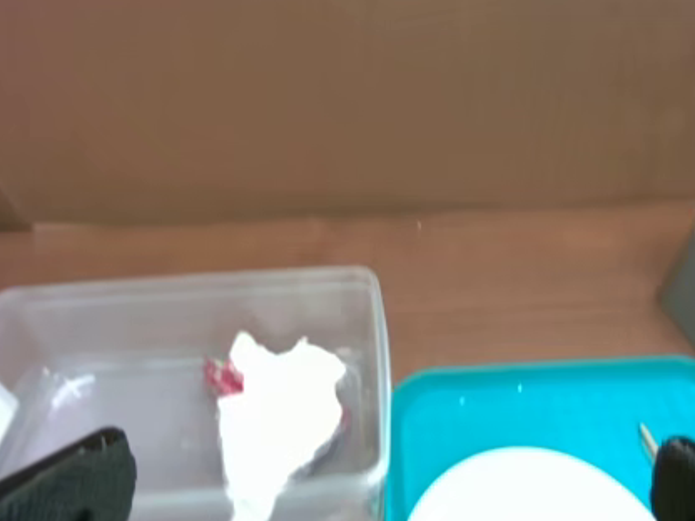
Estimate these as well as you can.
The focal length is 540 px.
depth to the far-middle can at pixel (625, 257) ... no far-middle can visible
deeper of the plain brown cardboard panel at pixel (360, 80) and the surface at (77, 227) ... the surface at (77, 227)
